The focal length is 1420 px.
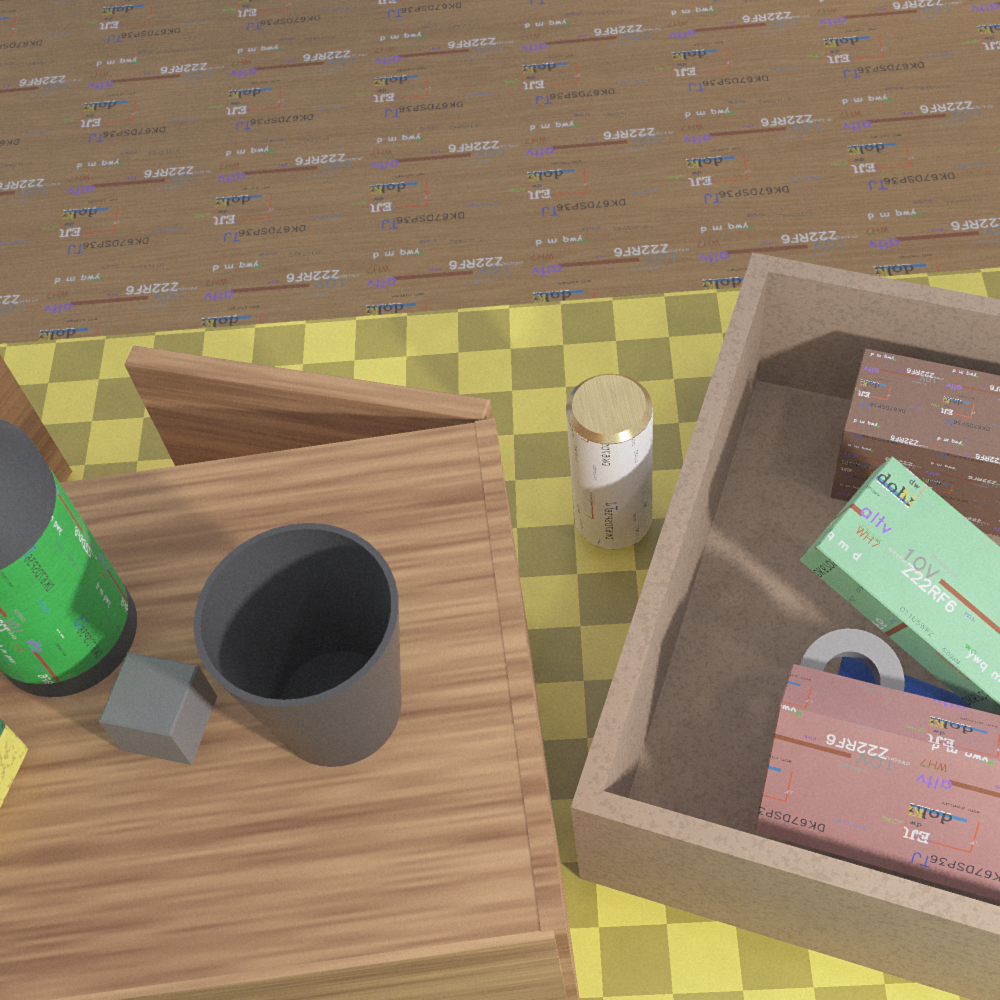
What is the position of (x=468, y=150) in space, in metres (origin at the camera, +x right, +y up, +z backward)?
(-0.048, 0.528, -2.139)

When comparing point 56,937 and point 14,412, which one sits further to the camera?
point 14,412

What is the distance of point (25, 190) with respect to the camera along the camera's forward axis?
2177 mm

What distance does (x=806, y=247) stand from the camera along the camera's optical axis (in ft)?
6.49

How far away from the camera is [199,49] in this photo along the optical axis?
2320mm

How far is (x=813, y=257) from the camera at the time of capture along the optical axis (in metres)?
1.97

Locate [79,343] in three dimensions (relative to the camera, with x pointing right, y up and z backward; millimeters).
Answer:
(-328, 122, -1105)

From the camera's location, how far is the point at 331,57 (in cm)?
228.0

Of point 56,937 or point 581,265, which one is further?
point 581,265

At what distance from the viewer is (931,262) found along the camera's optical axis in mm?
1942

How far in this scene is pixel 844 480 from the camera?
940 millimetres

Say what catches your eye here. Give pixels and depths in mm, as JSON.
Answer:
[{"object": "can", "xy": [611, 459], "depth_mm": 866}]

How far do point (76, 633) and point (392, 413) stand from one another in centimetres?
20.7

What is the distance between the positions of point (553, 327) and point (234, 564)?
0.52m

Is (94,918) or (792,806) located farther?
(792,806)

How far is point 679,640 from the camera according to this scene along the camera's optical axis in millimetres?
918

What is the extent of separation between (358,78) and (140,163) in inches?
14.48

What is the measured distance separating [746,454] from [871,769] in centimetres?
30.6
